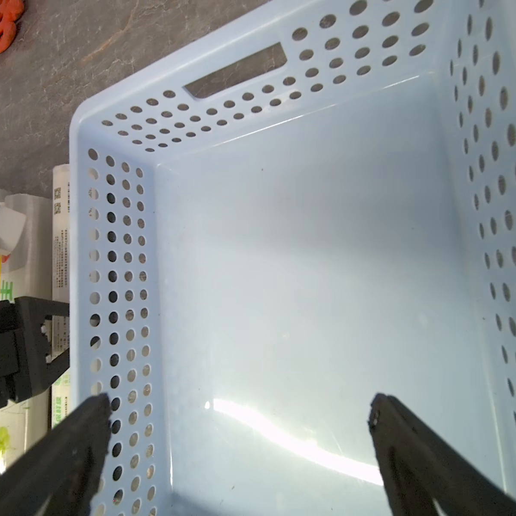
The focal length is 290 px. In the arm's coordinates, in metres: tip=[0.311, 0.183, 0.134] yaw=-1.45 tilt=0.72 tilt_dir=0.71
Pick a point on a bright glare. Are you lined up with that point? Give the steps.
Bright glare: at (337, 463)
Going straight down, the gripper lands at: (312, 349)
Gap right in the image ≈ 0.014 m
Gap up in the image ≈ -0.068 m
Image right, in the arm's axes = (cos(yaw), sin(yaw)) = (cos(-1.45), sin(-1.45)) = (0.121, -0.993)
Image up, in the arm's axes = (-sin(yaw), cos(yaw)) = (0.993, 0.121)
Move = gap right × image right + gap up × image up = 0.014 × (0.121, -0.993) + (-0.068) × (0.993, 0.121) = (-0.066, -0.022) m
New position = tip + move = (0.311, 0.183) + (-0.066, -0.022) = (0.245, 0.161) m
Length of the move = √((-0.066)² + (-0.022)²) = 0.070 m
Lined up (within 0.02 m)? 0.070 ≥ 0.02, so no
